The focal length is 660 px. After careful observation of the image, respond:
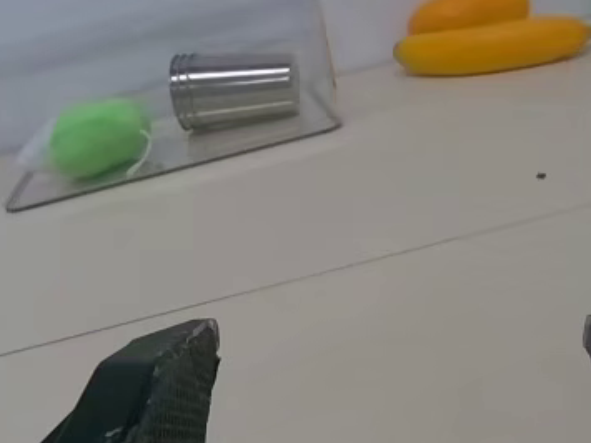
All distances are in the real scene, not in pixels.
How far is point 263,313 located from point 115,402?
19.1 centimetres

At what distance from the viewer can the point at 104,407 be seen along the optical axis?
7.1 centimetres

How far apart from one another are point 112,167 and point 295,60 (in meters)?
0.160

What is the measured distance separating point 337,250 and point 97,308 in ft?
0.364

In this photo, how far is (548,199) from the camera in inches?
11.56

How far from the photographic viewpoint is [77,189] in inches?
18.69

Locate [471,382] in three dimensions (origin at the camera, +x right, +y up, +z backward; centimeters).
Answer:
(5.2, -4.8, -18.9)

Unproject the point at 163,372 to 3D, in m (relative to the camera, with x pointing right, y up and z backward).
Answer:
(-0.015, -0.018, -0.078)

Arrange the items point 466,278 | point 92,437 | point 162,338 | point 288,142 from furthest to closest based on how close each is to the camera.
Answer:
point 288,142 → point 466,278 → point 162,338 → point 92,437

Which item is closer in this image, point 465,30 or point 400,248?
point 400,248

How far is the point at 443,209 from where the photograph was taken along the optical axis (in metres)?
0.311

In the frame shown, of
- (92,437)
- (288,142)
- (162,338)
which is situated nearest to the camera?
(92,437)

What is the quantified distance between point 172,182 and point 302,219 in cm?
14.1

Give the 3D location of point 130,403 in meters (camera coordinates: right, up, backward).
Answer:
(-0.018, -0.020, -0.071)

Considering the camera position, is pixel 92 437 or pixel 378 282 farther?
pixel 378 282

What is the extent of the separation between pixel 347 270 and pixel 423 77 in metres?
0.336

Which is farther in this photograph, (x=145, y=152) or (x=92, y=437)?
(x=145, y=152)

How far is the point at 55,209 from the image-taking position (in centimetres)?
45.8

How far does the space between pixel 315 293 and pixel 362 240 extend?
1.84 inches

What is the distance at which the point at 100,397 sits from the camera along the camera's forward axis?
0.073m

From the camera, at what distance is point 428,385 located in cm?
19.3

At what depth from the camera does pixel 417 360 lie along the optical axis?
0.207 metres

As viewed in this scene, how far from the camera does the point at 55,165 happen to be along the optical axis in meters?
0.473
